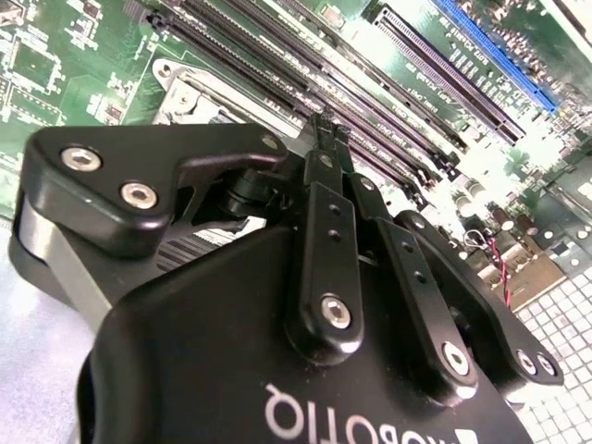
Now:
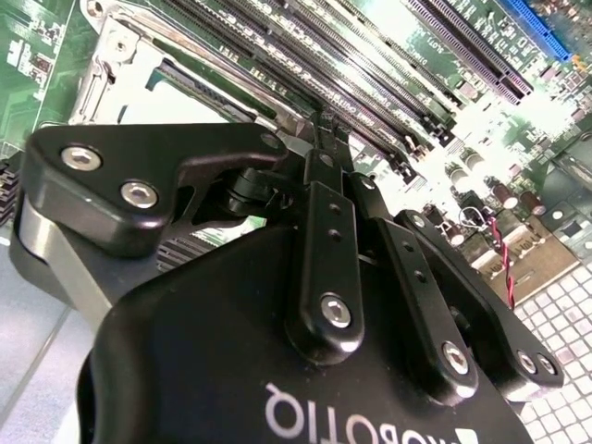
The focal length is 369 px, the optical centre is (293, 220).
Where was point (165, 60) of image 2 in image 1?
[220, 111]
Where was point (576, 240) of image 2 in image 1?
[564, 257]
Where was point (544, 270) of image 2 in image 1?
[536, 283]
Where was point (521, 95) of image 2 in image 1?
[516, 139]
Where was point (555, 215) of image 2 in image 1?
[546, 235]
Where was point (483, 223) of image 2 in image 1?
[484, 243]
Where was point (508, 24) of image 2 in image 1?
[504, 81]
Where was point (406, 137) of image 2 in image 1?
[418, 171]
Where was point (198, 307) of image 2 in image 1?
on the gripper
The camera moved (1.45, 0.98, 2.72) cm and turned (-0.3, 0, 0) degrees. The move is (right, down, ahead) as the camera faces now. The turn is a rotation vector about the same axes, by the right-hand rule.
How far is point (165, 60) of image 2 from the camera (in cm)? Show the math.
In image 1: (220, 111)
Lens distortion: small
Without the rotation = (220, 111) rotated by (0.3, 0, 0) degrees = (220, 109)
Disparity in x = 220 - 165 = 55 px
Pixels from centre = 220 - 293 = -73 px
Depth = (focal length · move right - pixels from centre · move ahead) / disparity = (369 · 1.45 - (-73) · 2.72) / 55 = (535.05 - (-198.56)) / 55 = 733.61 / 55 = 13.3 cm
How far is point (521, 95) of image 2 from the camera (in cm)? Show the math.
In image 1: (516, 139)
Lens distortion: small
Without the rotation = (516, 139) rotated by (0.3, 0, 0) degrees = (516, 137)
Disparity in y = 137 - 95 = 42 px
Pixels from centre = 137 - 220 = -83 px
Depth = (focal length · move down - pixels from centre · move ahead) / disparity = (369 · 0.98 - (-83) · 2.72) / 42 = (361.62 - (-225.76)) / 42 = 587.38 / 42 = 14.0 cm
